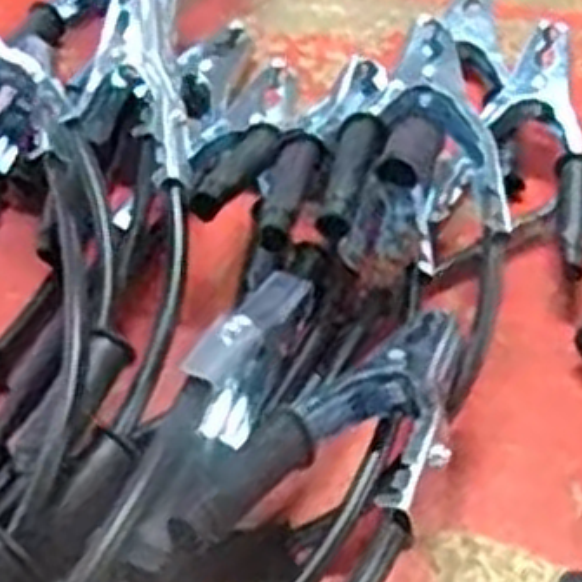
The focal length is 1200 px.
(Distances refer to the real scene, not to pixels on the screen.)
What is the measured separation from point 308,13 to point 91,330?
1.018ft

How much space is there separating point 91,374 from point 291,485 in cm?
9.8

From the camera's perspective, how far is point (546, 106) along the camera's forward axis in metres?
0.59

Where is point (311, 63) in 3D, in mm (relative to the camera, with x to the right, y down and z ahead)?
(12, -129, 675)

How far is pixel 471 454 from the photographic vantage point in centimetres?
51.0

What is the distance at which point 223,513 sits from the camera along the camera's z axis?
0.43 meters

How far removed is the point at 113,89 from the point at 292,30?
141 mm

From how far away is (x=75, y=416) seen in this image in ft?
1.48

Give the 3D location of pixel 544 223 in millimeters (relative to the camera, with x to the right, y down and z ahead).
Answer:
(125, -33, 587)

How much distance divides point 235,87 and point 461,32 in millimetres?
134

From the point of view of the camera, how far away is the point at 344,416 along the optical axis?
0.45 m

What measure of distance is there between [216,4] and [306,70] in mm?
92

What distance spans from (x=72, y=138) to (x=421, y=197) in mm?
158

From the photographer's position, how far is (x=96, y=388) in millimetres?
462

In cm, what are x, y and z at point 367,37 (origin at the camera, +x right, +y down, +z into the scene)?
(4.5, -15.0, 69.8)

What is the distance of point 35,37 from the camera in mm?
644

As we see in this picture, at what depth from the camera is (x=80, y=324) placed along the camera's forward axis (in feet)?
1.52

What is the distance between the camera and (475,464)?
507 mm
